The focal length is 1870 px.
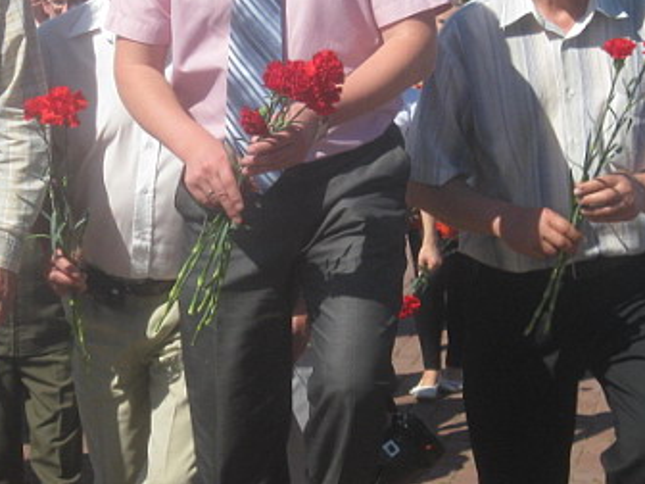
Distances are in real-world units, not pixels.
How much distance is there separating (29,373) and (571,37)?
2.34 m

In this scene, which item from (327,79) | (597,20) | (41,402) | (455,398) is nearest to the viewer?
(327,79)

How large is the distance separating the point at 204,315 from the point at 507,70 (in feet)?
3.11

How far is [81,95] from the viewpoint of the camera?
13.9 feet

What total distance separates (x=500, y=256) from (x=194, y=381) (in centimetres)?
78

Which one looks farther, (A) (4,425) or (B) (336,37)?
(A) (4,425)

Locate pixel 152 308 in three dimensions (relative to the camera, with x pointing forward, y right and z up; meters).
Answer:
(4.50, -0.41, -0.16)

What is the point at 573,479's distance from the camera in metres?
7.33

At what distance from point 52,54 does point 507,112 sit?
46.2 inches

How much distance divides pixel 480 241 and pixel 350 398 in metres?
0.64

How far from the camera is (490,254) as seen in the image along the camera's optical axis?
4.39m

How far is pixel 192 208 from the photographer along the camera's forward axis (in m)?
4.15

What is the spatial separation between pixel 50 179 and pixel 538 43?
1169 millimetres

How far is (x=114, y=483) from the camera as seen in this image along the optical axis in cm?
469

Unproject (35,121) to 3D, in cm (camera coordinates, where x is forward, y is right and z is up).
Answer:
(421, -65, 27)

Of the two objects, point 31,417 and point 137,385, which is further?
point 31,417

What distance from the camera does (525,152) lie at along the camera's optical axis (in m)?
4.35

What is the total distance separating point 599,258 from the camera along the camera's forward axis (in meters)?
4.32

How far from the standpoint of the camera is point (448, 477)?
24.5 feet

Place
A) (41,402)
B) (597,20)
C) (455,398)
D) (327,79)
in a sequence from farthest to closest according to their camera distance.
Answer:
1. (455,398)
2. (41,402)
3. (597,20)
4. (327,79)

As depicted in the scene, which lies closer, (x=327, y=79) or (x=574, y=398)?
(x=327, y=79)

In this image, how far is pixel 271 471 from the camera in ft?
13.6

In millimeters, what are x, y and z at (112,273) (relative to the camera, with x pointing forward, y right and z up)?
(4520, -510, -77)
